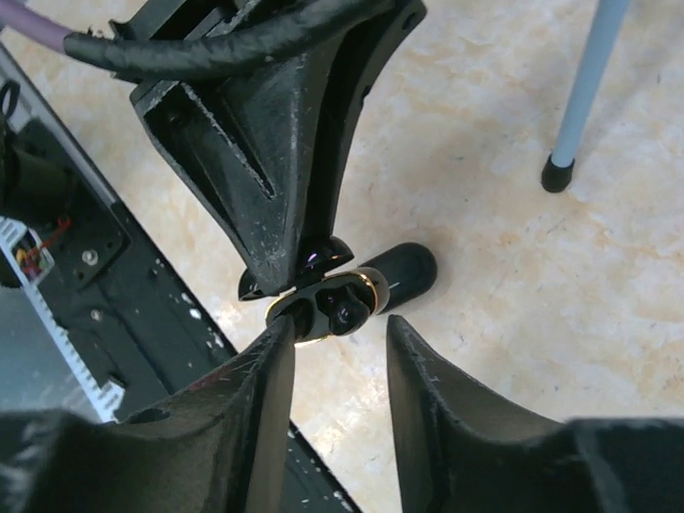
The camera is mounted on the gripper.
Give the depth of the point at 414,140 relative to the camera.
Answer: 362 millimeters.
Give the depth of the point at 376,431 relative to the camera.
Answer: 330 millimeters.
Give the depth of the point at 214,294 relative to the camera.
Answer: 393 millimeters.
